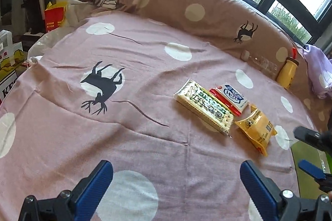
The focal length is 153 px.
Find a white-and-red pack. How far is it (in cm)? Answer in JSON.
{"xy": [231, 98], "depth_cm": 28.1}
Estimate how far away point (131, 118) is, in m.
0.199
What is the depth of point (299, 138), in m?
0.149
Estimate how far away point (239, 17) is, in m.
0.441
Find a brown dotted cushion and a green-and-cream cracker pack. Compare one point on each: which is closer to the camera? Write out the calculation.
Brown dotted cushion: at (202, 12), depth ≈ 43.9 cm
Green-and-cream cracker pack: at (205, 106), depth ≈ 24.8 cm
Comparison: 24.8 < 43.9
Closer: green-and-cream cracker pack
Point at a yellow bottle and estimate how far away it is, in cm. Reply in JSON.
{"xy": [287, 70], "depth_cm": 50.8}
